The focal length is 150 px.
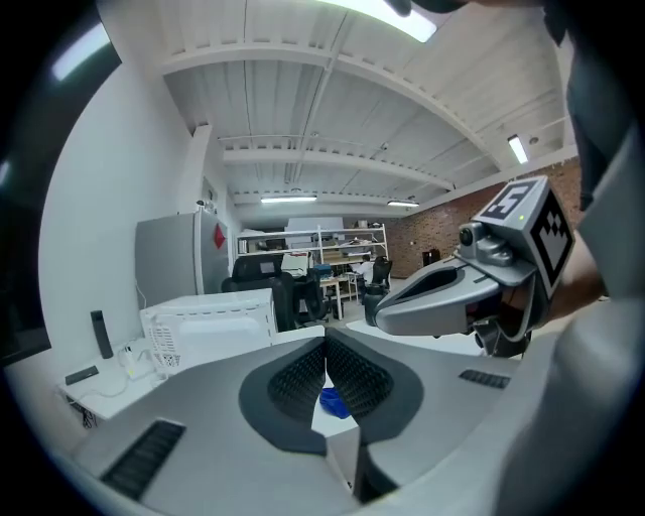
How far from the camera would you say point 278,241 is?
3.735 meters

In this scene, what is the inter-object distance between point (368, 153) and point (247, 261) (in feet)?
8.919

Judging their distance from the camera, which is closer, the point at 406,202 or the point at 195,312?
the point at 195,312

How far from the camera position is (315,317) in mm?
1743

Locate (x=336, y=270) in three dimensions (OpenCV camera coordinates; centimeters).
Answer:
(29.4, 39.0, 380.4)

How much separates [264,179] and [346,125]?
6.193ft

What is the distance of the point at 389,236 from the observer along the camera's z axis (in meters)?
5.370

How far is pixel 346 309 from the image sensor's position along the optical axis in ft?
10.333

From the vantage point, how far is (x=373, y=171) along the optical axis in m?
2.756

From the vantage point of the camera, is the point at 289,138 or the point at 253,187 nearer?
the point at 289,138

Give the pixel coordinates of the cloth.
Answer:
[334,403]

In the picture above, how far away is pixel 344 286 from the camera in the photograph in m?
3.895

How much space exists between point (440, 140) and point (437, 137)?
0.123 m

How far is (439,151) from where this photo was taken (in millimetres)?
2199

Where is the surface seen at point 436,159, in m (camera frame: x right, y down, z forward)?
(2.399, -2.042, 2.492)

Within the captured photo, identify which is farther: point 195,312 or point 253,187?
point 253,187

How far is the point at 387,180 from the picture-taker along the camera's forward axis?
338.5 cm

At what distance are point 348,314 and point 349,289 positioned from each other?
3.072ft
